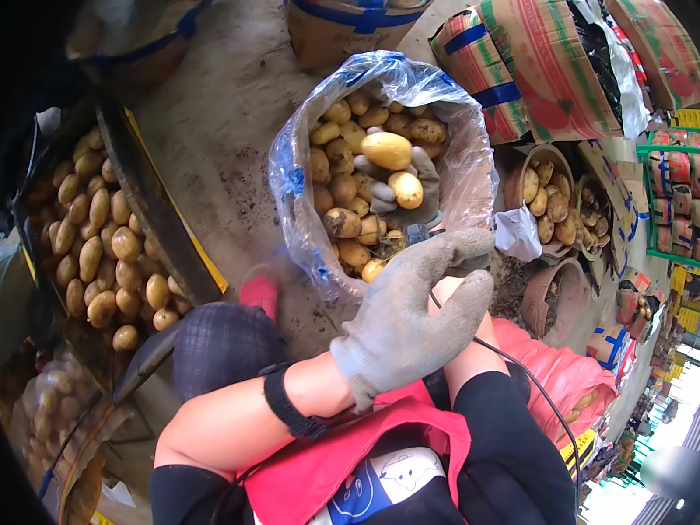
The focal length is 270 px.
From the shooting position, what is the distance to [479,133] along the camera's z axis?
46.9 centimetres

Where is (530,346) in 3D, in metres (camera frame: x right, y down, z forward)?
(0.595, 0.276, 0.714)

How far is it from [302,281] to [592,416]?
0.995m

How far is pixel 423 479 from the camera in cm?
17.5

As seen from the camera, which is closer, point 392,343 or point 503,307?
point 392,343

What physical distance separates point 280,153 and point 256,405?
0.447 metres

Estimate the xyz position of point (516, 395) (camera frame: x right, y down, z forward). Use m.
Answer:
(0.190, 0.155, 0.240)

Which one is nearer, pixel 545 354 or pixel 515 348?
pixel 545 354

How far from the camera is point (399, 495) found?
0.165 m

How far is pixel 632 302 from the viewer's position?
1119mm

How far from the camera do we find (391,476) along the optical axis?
0.641 ft

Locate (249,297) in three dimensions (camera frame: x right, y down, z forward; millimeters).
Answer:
(-247, 83, 623)

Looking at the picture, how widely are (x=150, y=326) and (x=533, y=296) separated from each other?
1.222 meters

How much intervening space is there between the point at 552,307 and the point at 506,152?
0.648 metres

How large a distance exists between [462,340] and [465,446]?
0.110 meters

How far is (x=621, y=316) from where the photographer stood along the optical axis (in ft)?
4.400

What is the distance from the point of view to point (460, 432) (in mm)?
187

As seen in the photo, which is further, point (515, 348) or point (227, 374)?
point (515, 348)

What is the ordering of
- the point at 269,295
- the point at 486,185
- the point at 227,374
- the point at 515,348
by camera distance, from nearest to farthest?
the point at 227,374
the point at 486,185
the point at 269,295
the point at 515,348

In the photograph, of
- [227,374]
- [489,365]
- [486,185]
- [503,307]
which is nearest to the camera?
[227,374]

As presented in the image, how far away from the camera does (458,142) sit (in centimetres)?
53.1

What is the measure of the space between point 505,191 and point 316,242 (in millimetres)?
725

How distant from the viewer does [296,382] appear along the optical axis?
0.598 ft
